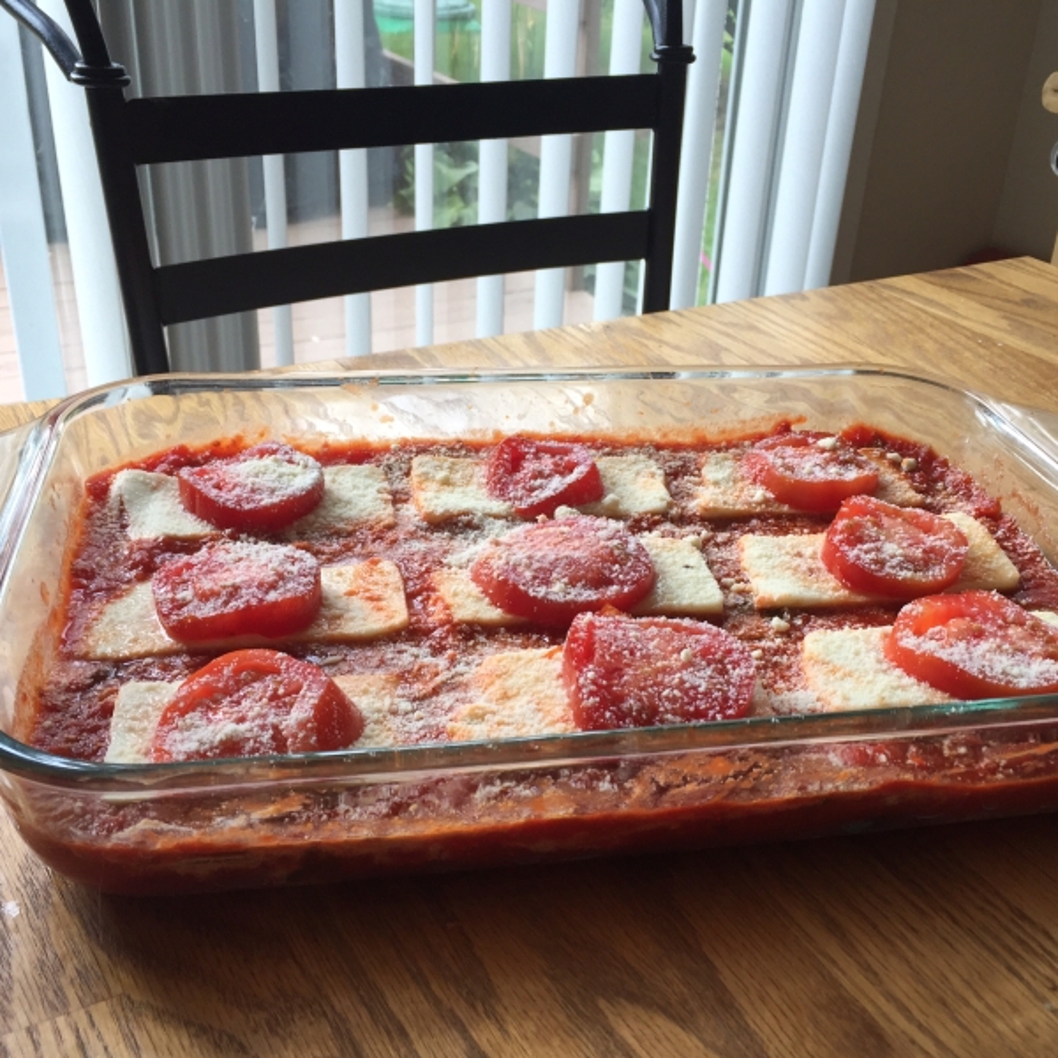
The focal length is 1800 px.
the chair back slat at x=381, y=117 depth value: 102.9 cm
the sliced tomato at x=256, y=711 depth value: 63.5 cm
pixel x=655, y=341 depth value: 105.0 cm
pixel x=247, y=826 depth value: 60.5 cm
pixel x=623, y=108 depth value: 109.5 cm
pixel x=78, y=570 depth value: 76.3 cm
